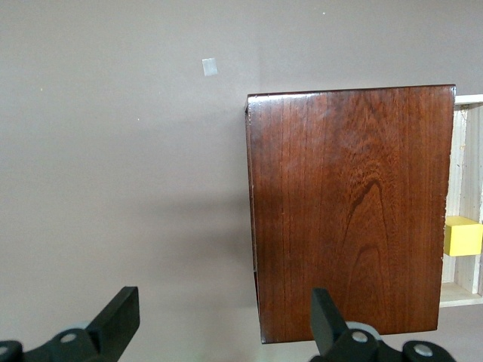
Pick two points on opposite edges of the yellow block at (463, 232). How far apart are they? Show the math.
True size: about 5.7 cm
Endpoints: (463, 217), (463, 255)
Size in pixels = 255 - 217 = 38 px
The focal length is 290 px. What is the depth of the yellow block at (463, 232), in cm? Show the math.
Distance = focal length * true size / size in pixels = 290 * 5.7 / 38 = 43.5 cm
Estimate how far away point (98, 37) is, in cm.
52.4
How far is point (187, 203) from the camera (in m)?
0.58
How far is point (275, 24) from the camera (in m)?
0.53
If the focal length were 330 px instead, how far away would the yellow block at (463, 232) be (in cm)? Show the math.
Distance = focal length * true size / size in pixels = 330 * 5.7 / 38 = 49.5 cm
